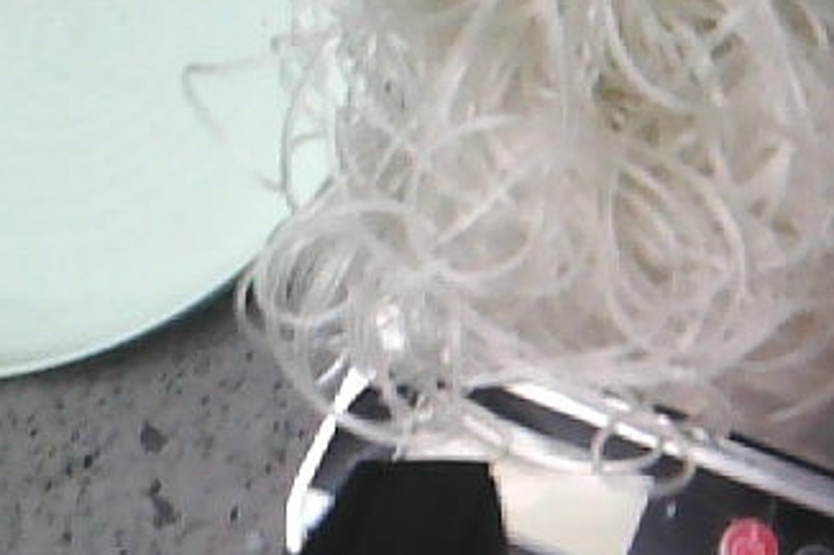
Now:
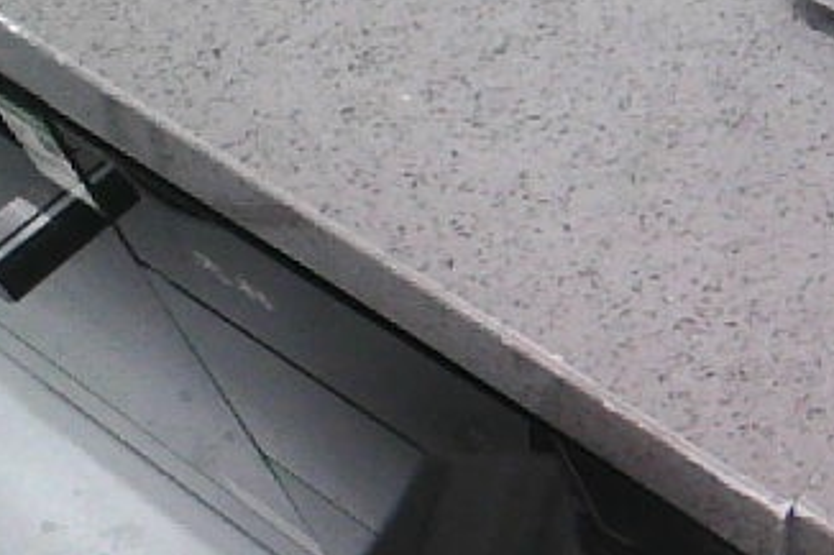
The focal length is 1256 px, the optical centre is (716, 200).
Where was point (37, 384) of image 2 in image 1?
out of view
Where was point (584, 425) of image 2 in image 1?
out of view
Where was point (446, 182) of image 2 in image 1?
out of view
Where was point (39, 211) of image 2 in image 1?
out of view
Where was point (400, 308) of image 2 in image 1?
out of view
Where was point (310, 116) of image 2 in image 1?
out of view
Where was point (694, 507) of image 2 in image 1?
out of view
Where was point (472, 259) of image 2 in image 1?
out of view
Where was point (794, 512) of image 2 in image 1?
out of view
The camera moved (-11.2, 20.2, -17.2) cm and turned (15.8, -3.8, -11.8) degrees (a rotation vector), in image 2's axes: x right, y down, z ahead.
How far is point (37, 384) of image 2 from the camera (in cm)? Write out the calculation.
Match in image 1: out of view, so can't triangulate
Depth by eye ≈ 131.7 cm
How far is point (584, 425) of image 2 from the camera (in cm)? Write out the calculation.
Match in image 1: out of view, so can't triangulate
Depth by eye ≈ 35.7 cm
